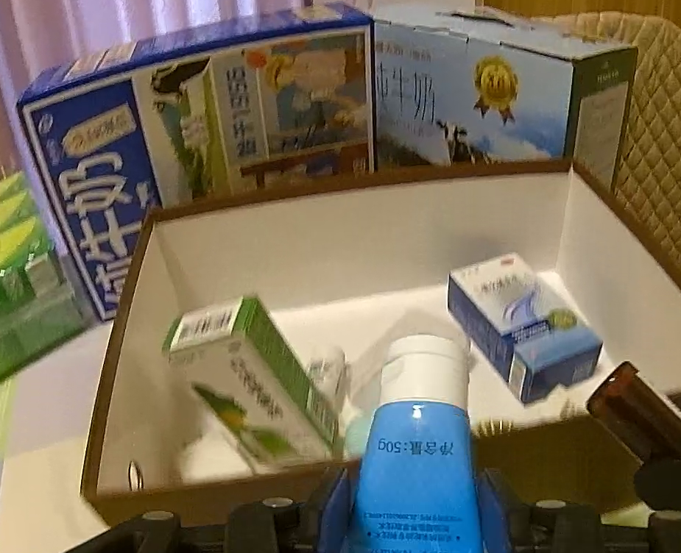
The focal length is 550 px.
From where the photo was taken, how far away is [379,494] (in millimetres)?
139

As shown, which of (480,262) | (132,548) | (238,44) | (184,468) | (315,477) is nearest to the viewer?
(132,548)

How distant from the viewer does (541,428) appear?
215 mm

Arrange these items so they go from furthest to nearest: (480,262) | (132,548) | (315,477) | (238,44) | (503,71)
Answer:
(480,262) > (503,71) > (238,44) > (315,477) > (132,548)

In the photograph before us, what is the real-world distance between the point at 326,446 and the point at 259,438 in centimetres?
4.2

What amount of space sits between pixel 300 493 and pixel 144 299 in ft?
0.662

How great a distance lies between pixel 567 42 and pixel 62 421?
525 millimetres

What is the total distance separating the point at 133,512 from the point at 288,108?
1.051ft

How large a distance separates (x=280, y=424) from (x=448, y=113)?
33.3 centimetres

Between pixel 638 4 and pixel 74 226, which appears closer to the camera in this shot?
pixel 74 226

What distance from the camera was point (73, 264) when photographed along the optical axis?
44.8 cm

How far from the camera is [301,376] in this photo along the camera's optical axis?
0.320 m

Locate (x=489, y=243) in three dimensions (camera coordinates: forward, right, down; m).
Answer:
(0.459, 0.127, -0.030)

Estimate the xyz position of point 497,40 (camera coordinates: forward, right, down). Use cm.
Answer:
(41.7, 12.4, -20.1)

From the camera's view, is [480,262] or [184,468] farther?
[480,262]

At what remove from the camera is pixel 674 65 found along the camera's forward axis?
620 mm

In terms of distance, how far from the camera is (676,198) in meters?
0.727

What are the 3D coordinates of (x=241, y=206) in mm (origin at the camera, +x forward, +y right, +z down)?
(411, -76, -54)

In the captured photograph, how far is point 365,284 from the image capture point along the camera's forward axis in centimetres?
46.8

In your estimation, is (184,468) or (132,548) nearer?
(132,548)

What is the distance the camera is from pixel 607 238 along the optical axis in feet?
1.253

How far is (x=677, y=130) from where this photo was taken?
2.191 ft

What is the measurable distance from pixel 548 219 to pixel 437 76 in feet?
0.554
